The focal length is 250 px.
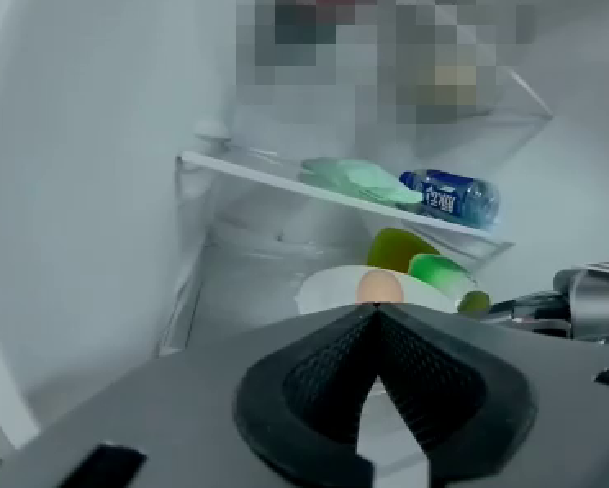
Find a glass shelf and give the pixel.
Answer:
(251, 171)

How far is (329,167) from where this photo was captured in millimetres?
271

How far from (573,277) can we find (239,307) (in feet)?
1.199

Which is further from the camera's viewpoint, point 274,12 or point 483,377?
point 274,12

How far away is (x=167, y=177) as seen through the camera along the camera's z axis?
0.162m

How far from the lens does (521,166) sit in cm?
25.9

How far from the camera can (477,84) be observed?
0.269 m

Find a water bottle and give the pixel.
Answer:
[449,195]

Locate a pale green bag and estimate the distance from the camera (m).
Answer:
[347, 177], 0.229 m

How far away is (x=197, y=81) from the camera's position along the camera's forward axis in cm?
14.7

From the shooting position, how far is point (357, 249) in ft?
1.737

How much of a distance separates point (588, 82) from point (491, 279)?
0.330 meters

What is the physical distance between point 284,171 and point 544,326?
0.424m

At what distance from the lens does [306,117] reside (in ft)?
1.358

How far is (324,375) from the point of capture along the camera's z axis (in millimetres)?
84

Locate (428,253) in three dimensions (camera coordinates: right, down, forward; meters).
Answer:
(0.206, 0.022, 0.388)

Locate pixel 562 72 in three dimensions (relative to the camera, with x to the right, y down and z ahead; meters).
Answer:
(0.360, -0.234, 0.170)

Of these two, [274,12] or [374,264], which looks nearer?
[274,12]

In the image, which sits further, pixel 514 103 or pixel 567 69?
pixel 514 103

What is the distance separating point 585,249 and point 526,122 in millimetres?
213
